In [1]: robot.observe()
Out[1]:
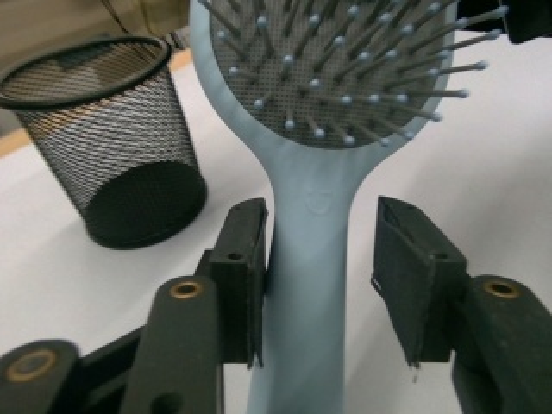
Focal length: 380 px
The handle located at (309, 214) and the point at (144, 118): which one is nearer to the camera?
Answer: handle located at (309, 214)
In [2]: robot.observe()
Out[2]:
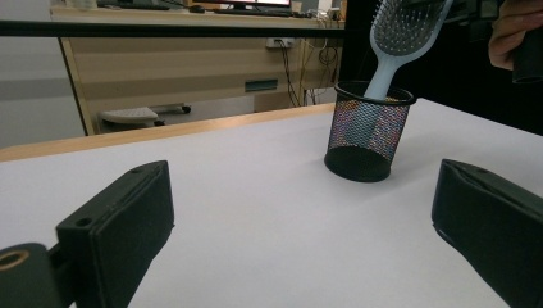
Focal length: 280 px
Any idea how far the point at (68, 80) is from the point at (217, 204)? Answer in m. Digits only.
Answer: 1.191
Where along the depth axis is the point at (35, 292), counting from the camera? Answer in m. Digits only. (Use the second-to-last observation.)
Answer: 0.214
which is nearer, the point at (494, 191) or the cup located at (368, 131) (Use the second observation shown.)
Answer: point at (494, 191)
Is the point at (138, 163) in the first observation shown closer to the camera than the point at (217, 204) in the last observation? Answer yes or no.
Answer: Yes.
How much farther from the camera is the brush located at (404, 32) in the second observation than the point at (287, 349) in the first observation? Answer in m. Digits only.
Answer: 0.217
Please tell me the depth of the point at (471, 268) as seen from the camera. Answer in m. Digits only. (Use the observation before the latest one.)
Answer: 0.188
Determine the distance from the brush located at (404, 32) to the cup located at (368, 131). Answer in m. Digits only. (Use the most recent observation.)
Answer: 0.115
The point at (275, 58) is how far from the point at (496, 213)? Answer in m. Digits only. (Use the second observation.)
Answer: 1.604
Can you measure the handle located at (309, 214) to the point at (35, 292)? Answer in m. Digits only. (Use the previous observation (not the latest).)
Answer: 0.196
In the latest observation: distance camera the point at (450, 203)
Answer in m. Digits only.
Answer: 0.081
